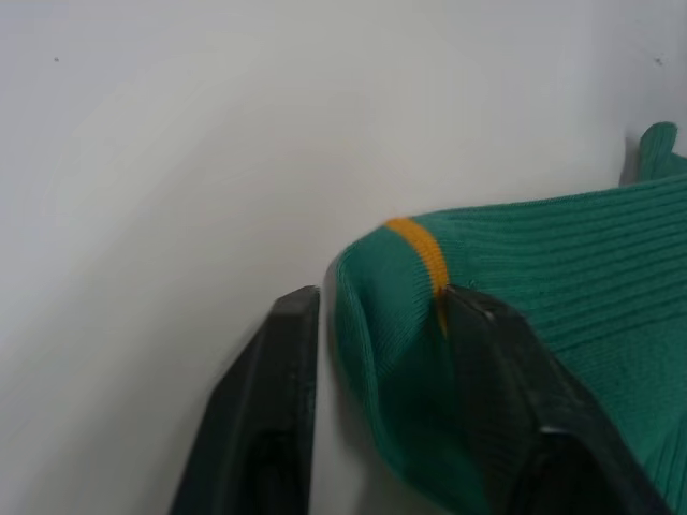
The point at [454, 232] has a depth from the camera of eleven centimetres.
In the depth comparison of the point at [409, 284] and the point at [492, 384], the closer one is the point at [492, 384].
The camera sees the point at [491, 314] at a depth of seven centimetres.
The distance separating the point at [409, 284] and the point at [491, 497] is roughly four centimetres.
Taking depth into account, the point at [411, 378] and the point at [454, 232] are four centimetres apart.
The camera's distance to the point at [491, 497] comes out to seven centimetres.
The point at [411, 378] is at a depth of nine centimetres.
